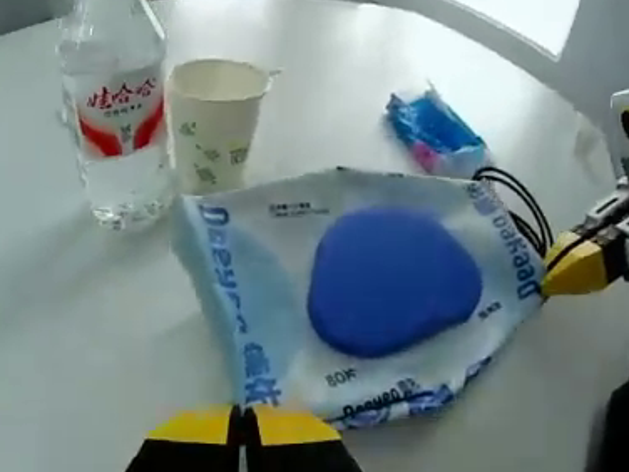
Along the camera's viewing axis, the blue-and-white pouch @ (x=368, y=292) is 15.3 cm out.
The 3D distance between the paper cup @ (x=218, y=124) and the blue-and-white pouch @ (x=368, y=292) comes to 13.1 cm.
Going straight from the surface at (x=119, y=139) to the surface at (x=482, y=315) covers 21.8 cm.
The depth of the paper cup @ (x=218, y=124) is 20.1 cm.
